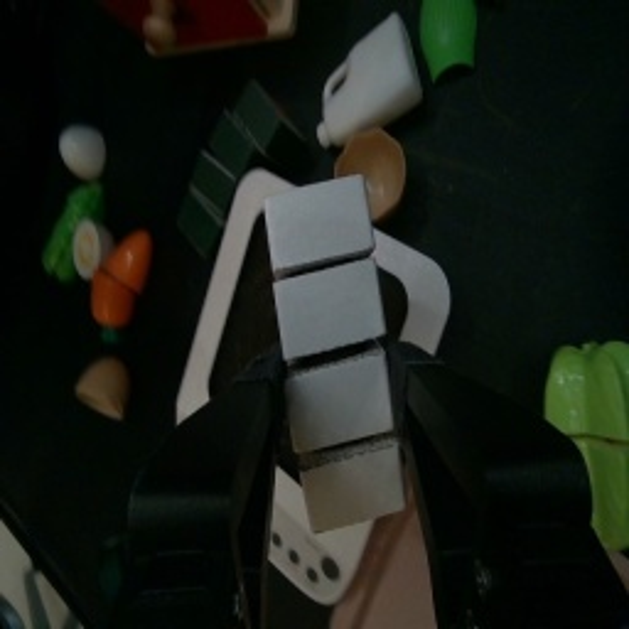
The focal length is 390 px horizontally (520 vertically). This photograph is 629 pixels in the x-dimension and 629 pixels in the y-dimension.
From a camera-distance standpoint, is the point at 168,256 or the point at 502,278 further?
the point at 168,256

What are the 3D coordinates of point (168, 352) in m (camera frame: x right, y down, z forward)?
(-0.127, 0.026, 0.330)

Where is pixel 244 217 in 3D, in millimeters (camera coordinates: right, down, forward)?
(-52, -51, 276)

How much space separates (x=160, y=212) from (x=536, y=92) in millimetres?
295

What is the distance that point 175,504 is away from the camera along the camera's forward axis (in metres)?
0.07

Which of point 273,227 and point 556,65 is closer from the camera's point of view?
point 273,227

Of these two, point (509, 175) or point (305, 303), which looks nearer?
point (305, 303)

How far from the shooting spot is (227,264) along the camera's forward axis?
0.928ft

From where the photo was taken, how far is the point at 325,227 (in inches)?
5.14

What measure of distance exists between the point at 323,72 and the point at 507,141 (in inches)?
5.10

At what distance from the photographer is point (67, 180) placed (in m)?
0.39

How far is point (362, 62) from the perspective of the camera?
0.24 meters

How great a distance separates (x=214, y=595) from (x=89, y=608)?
395 millimetres

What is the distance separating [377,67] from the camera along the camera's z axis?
0.23 metres

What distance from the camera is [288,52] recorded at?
0.944 ft

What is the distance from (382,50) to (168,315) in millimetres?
229

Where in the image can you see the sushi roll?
(332, 345)

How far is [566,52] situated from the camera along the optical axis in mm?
212
